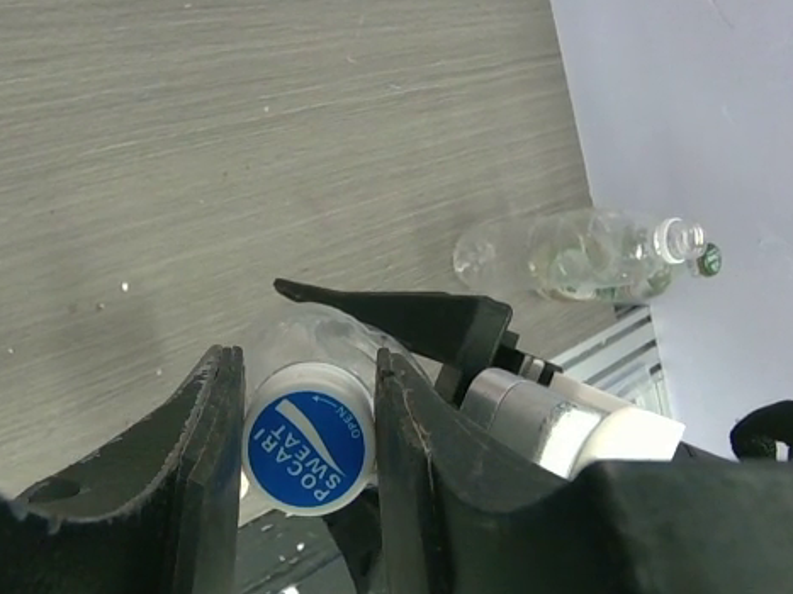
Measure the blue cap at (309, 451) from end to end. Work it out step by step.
Physical size ≈ 2.9 cm
Opposite edges: (309, 362), (309, 515)
Size in the image = 515 - 362 = 153 px
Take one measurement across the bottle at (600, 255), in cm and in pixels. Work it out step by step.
Physical size ≈ 21.1 cm
Opposite edges: (456, 249), (720, 261)
Size in the image = sqrt((720 - 456)^2 + (261 - 249)^2) = 264 px
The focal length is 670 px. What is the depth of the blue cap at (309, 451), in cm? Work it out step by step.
Depth = focal length * physical size / size in the image = 670 * 2.9 / 153 = 12.7 cm
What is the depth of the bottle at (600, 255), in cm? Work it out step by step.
Depth = focal length * physical size / size in the image = 670 * 21.1 / 264 = 53.5 cm
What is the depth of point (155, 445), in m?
0.09
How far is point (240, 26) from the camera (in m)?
0.50
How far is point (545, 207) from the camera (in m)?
0.68
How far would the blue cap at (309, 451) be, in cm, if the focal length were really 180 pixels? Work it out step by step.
Depth = focal length * physical size / size in the image = 180 * 2.9 / 153 = 3.4 cm
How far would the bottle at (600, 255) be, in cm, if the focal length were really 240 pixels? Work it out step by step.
Depth = focal length * physical size / size in the image = 240 * 21.1 / 264 = 19.2 cm
